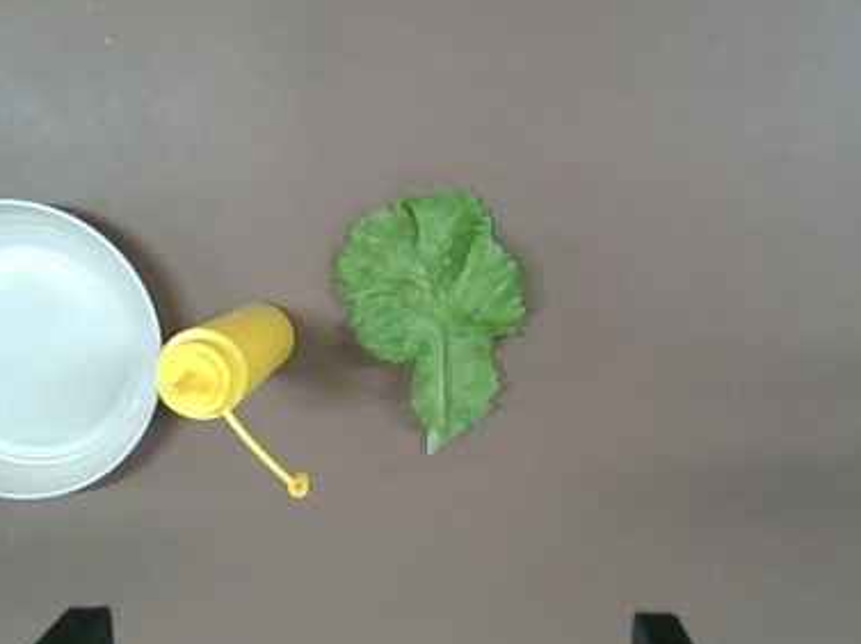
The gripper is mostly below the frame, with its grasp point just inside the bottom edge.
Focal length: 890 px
> What is the remaining forward travel for the fingers to reach the green lettuce leaf?
40.9 centimetres.
> To get my fingers lined up with the green lettuce leaf, which way and how far do I move sideways?
Right: 0.6 centimetres.
> Give the up/down error between the gripper's forward axis and the green lettuce leaf, measured in the wrist camera view.
Up: 3.3 centimetres.
